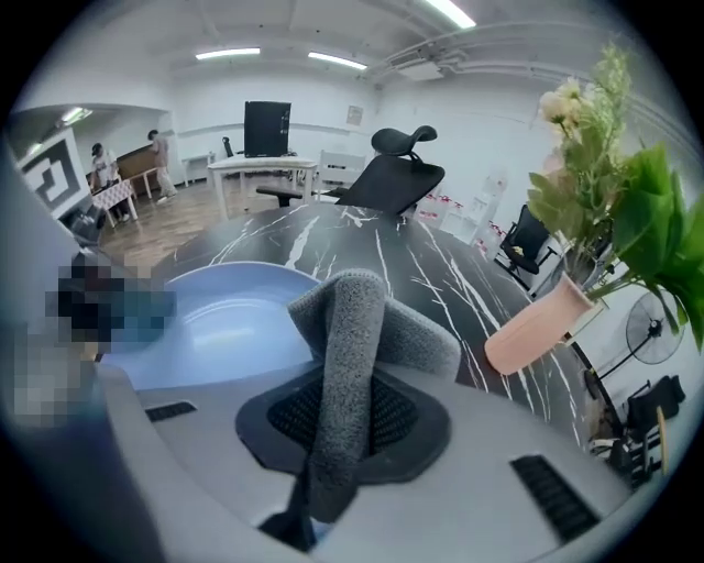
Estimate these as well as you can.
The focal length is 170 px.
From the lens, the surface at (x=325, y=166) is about 45.6 inches away.
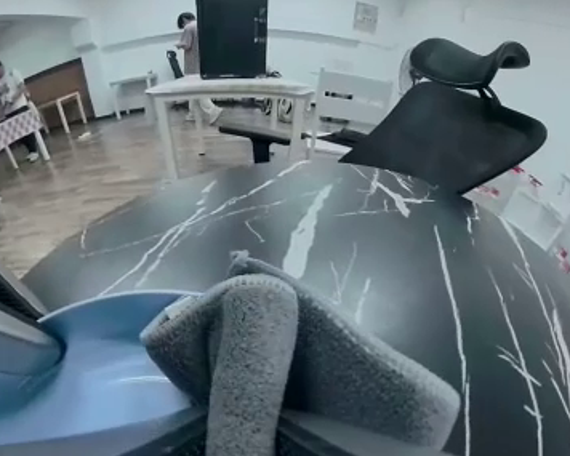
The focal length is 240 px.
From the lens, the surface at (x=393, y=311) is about 6.8 inches away.
